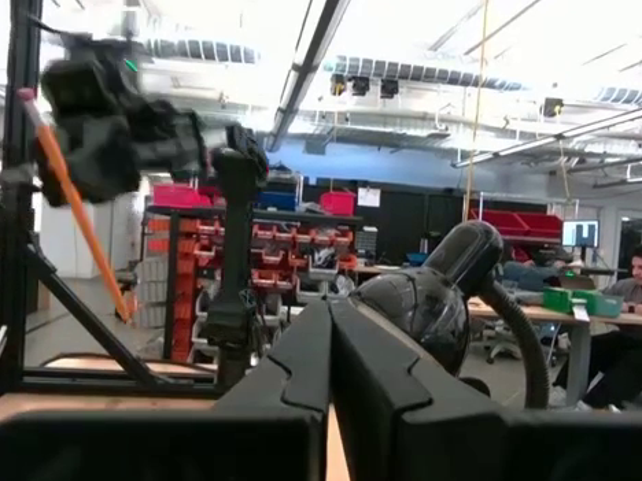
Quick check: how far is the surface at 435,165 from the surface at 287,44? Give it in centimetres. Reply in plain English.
As the crow flies, the surface at 435,165 to the surface at 287,44 is 225.2cm.
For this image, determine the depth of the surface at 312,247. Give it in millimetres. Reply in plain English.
Along the camera's viewing axis, the surface at 312,247 is 2339mm out.
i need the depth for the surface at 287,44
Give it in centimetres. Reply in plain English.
The surface at 287,44 is at a depth of 368.6cm.
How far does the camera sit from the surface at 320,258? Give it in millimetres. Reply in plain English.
The distance between the lens and the surface at 320,258 is 2329mm.
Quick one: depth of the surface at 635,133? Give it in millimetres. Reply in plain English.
Seen from the camera, the surface at 635,133 lies at a depth of 4804mm.
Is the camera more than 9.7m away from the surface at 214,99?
No
